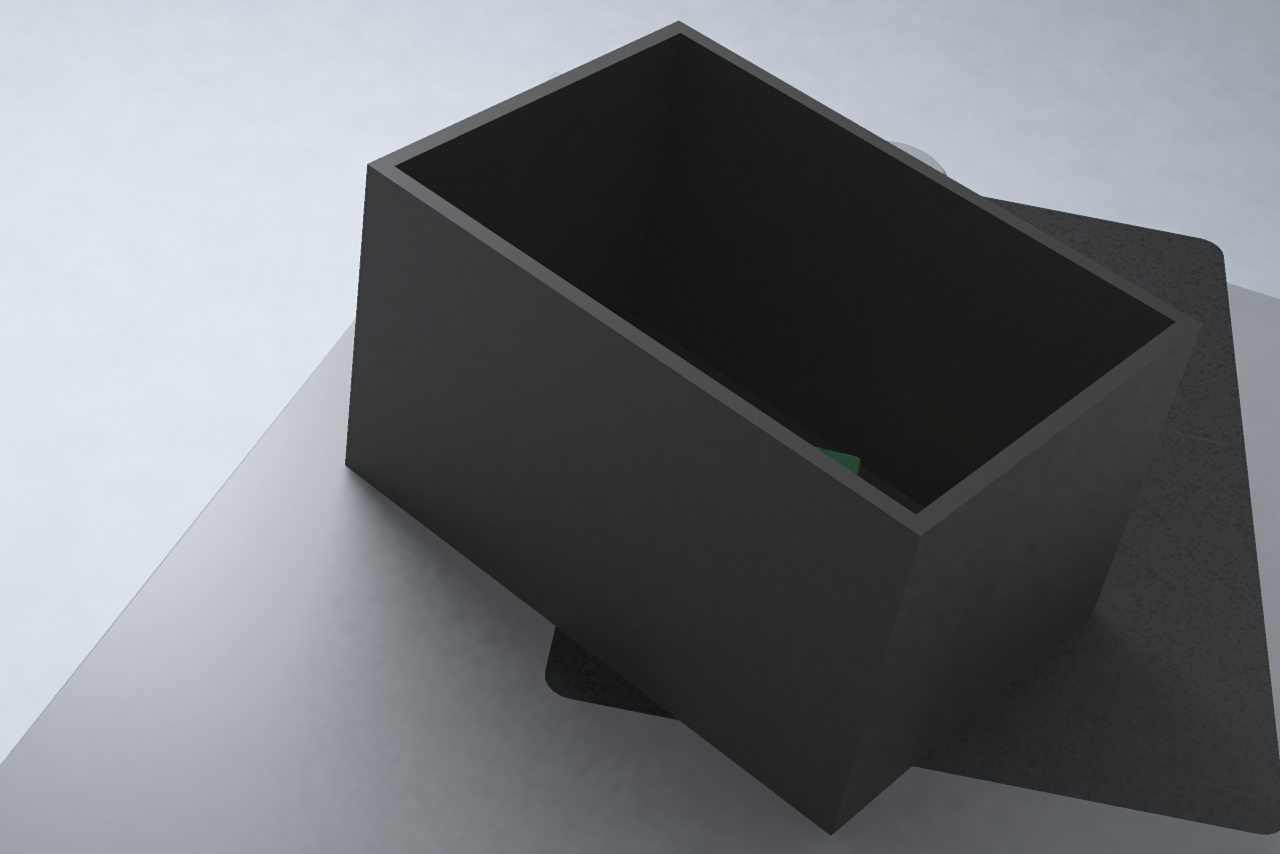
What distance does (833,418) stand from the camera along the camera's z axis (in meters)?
1.443

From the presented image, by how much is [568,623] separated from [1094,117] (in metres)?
1.927

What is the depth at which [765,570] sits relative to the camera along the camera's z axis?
3.799ft

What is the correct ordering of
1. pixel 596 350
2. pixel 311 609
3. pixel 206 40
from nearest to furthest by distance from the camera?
pixel 596 350
pixel 311 609
pixel 206 40

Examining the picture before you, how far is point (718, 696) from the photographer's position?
122.8 cm

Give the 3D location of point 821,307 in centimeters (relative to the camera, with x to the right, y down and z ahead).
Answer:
(11.2, -7.4, 140.9)

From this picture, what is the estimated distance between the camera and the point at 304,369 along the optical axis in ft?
7.920

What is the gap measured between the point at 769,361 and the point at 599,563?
263 millimetres

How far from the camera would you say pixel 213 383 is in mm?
2377

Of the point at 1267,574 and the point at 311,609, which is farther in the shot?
the point at 1267,574

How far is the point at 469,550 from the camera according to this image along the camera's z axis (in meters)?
1.329

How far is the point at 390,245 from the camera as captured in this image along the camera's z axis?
1.257m

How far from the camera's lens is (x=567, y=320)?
1181 mm

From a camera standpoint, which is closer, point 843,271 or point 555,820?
point 555,820

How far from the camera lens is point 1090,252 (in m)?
1.668

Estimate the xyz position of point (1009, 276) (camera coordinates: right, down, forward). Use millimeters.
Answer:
(210, -86, 1298)

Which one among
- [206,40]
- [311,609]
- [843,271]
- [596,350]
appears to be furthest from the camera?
[206,40]

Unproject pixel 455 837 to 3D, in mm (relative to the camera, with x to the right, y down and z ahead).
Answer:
(-95, 212, 1178)

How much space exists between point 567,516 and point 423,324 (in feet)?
0.439

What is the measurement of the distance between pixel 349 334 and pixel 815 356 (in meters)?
0.302

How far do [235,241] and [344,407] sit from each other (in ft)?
3.912

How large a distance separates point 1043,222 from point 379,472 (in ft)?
1.931
